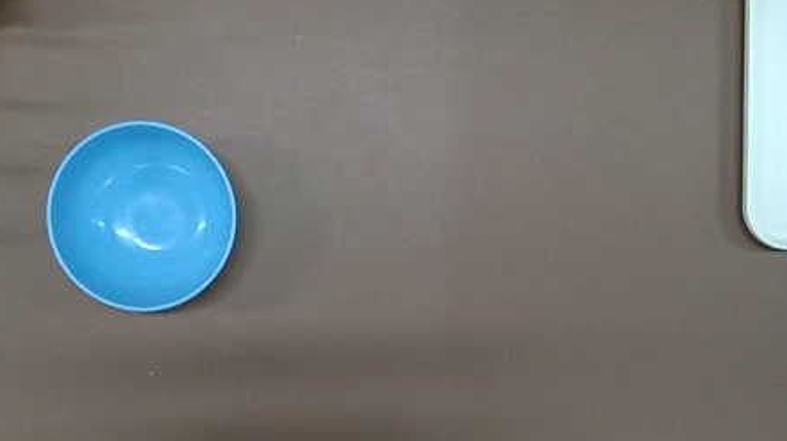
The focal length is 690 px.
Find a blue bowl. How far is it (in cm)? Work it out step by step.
Pixel: (139, 199)
Endpoints: (74, 148), (208, 282)
Span in the image = sqrt((208 - 74)^2 + (282 - 148)^2) = 190 px
Physical span: about 13.6 cm
Distance = focal length * physical span / span in the image = 690 * 13.6 / 190 = 49.4 cm
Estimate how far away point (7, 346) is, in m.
0.547
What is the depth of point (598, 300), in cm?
54.2
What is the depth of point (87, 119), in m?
0.534
